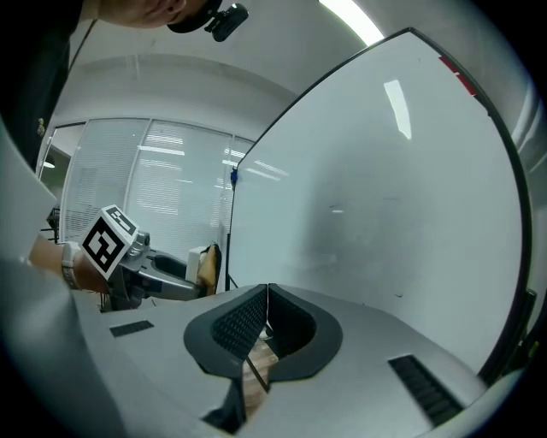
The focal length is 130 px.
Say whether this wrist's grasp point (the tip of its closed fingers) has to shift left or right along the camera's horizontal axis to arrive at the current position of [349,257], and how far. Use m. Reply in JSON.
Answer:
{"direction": "right", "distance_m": 0.151}

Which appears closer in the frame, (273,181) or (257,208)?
(273,181)

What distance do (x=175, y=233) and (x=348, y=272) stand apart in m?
1.387

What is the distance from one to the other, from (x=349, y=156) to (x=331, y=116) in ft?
0.471

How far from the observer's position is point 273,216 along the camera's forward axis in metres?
0.459

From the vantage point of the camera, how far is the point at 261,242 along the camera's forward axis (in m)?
0.518

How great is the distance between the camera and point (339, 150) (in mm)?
252

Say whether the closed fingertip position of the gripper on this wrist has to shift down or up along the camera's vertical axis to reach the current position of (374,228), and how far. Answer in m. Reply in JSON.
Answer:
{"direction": "up", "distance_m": 0.037}

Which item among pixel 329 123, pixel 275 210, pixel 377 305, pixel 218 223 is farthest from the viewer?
pixel 218 223

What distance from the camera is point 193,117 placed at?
1.135 m

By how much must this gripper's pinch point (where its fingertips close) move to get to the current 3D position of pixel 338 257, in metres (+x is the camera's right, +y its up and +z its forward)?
(0.137, -0.025, 0.133)

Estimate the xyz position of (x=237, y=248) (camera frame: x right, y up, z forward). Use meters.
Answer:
(-0.225, -0.183, 0.778)

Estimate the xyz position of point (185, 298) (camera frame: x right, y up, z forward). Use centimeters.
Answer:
(-13.0, -11.8, 15.3)

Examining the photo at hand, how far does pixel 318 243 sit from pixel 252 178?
526 mm

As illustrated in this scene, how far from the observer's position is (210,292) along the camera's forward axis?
0.170 meters

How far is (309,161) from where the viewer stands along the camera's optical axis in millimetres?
330

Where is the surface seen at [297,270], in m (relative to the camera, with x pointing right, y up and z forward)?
(0.063, -0.139, 0.331)

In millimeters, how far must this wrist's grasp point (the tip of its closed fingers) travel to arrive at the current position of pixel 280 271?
307

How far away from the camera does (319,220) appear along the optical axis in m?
0.290

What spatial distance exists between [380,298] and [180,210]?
4.767ft

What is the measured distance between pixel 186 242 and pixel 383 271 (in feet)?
4.646

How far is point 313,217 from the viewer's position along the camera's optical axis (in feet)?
1.004

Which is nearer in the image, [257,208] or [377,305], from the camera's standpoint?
[377,305]

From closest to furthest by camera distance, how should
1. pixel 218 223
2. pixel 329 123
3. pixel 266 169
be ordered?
pixel 329 123 → pixel 266 169 → pixel 218 223

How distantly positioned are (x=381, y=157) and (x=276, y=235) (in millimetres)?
354

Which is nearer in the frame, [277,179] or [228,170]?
[277,179]

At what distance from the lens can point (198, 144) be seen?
3.837 ft
